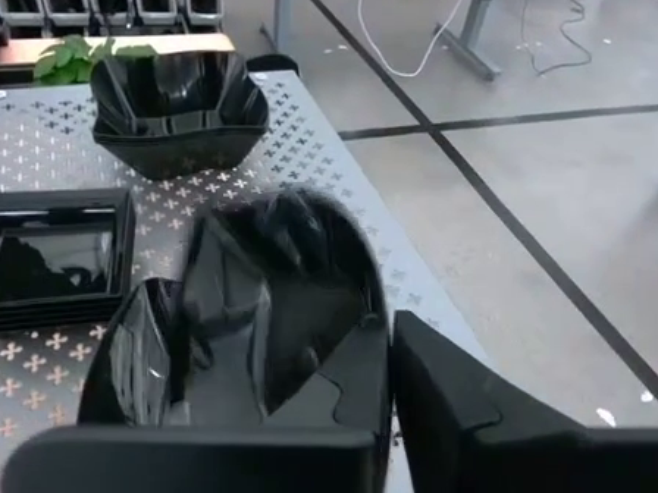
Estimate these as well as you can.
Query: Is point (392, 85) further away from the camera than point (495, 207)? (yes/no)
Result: Yes
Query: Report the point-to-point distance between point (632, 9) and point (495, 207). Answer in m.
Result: 3.16
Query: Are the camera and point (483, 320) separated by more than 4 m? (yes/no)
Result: No
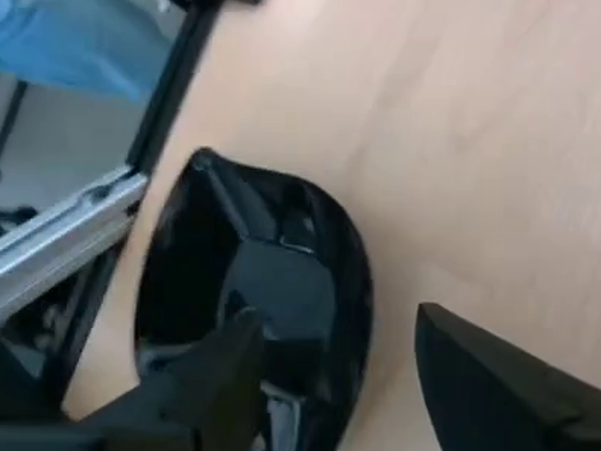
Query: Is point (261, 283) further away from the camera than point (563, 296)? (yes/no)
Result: Yes
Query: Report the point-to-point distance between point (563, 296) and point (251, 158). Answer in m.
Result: 0.11
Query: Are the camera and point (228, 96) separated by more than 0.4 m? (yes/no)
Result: No
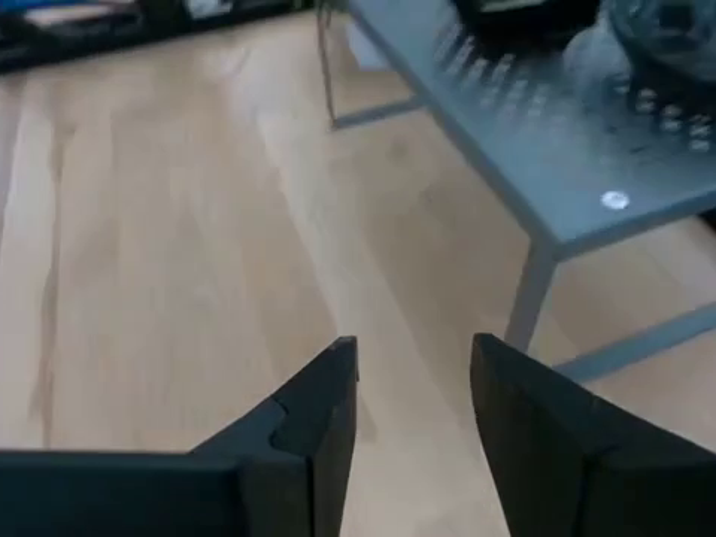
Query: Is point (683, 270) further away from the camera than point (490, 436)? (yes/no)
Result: Yes
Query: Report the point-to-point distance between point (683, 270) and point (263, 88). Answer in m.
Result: 0.43
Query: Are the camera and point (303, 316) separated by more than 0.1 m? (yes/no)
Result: Yes
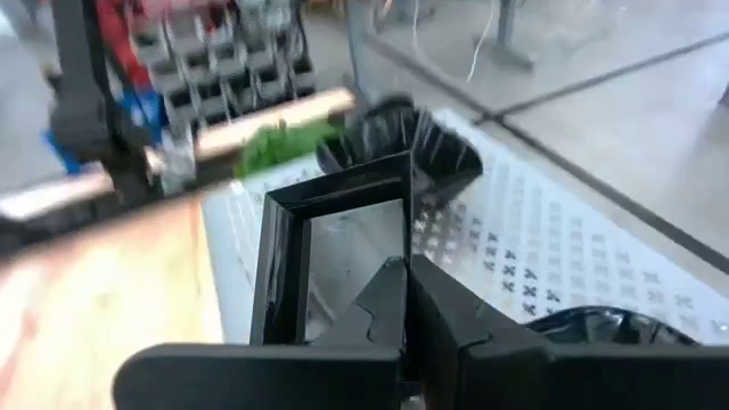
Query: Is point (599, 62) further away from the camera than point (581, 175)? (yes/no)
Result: Yes
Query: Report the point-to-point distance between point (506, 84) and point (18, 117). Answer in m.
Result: 3.87
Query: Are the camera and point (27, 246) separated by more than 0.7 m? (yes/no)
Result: No
